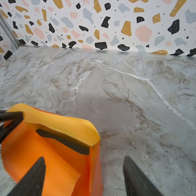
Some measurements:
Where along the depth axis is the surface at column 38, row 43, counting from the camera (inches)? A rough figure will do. That's 25 in.
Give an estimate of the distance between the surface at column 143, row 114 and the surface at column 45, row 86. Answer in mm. Looks like 353 mm.
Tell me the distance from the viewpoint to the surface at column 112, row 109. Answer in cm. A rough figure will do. Close to 37 cm.
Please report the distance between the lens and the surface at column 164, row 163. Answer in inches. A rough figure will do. 11 in.
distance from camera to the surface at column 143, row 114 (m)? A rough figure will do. 0.35 m or so.
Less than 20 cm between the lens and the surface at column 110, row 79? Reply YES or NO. NO
